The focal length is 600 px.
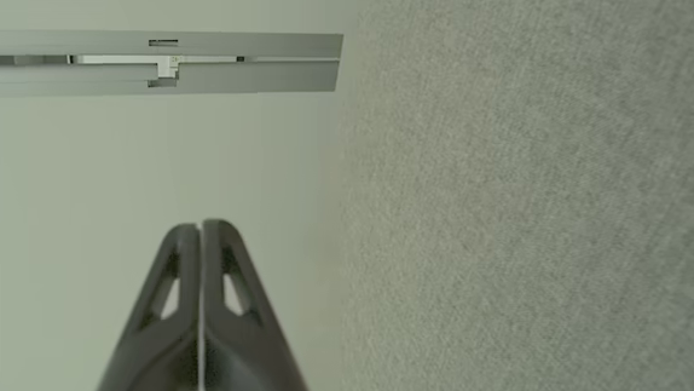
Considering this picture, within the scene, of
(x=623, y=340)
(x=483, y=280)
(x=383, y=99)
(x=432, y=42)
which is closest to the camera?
(x=623, y=340)

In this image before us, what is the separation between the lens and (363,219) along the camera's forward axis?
36.6cm

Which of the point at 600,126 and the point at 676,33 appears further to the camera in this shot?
the point at 600,126

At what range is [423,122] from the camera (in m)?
0.293

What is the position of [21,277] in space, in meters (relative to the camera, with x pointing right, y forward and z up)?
(-0.462, 0.779, -0.121)

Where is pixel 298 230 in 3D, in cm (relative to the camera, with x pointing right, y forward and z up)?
(-7.1, 88.2, -5.1)

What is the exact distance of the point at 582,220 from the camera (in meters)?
0.204

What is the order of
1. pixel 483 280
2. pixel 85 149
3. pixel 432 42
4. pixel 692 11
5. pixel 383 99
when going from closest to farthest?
pixel 692 11
pixel 483 280
pixel 432 42
pixel 383 99
pixel 85 149

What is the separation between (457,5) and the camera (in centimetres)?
26.8

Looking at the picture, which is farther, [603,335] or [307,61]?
[307,61]

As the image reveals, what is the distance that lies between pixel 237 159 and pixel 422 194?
0.534m

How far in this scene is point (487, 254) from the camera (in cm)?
24.9

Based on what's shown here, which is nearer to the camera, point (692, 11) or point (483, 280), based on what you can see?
point (692, 11)

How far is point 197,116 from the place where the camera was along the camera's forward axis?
74.6 cm

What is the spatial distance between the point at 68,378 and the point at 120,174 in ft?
1.306

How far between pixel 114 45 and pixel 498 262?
0.574 metres

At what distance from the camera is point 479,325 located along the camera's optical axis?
254mm

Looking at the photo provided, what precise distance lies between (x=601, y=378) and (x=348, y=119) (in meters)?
0.238

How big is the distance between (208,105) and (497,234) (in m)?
0.564

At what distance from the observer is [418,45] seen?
299 millimetres

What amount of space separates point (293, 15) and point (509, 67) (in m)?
0.530

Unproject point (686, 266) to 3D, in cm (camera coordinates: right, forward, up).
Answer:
(8.2, 17.4, -1.8)

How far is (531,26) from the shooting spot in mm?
225
